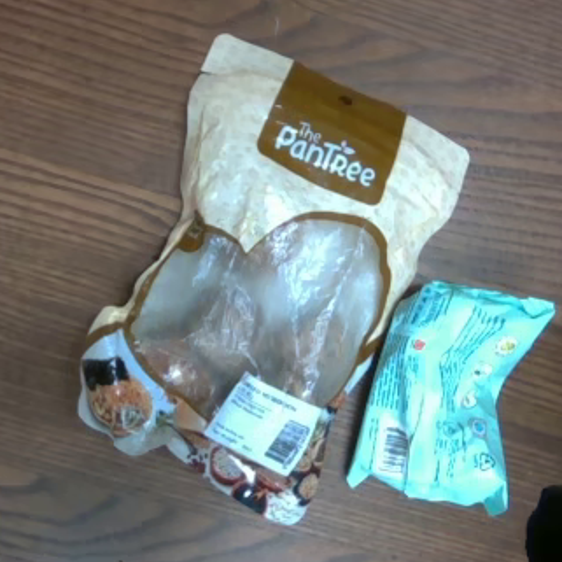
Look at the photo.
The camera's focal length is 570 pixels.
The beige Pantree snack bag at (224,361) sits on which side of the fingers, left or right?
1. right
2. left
2
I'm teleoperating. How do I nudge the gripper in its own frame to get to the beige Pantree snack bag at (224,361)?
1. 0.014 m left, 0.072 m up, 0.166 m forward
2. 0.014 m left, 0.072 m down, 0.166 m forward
2
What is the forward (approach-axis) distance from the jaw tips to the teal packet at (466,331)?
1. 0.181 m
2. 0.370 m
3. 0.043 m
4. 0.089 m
1
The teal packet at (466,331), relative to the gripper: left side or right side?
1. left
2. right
2
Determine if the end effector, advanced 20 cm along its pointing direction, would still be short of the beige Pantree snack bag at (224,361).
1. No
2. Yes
1
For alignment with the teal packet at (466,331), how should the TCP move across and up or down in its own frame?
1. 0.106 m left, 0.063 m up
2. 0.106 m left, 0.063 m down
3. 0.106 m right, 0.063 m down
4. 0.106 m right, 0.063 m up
3
